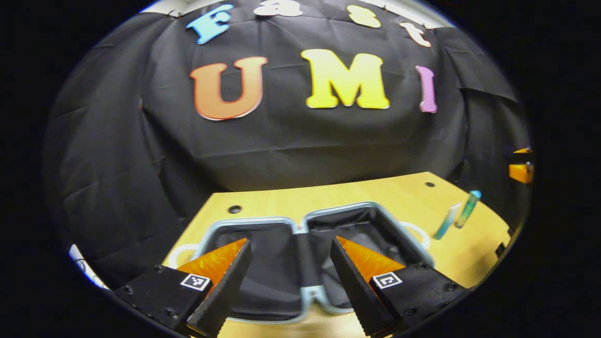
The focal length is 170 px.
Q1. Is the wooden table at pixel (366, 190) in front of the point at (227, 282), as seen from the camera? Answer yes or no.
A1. No

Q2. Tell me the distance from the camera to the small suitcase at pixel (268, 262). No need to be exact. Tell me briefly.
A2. 25 centimeters from the camera.

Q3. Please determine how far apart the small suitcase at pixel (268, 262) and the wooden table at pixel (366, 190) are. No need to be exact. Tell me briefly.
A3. ~47 centimeters

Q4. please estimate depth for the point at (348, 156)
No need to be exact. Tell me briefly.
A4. 63 centimeters or so.

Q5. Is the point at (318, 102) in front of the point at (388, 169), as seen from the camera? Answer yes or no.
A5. Yes

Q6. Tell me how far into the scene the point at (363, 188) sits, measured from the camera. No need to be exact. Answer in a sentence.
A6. That's 60 centimeters.

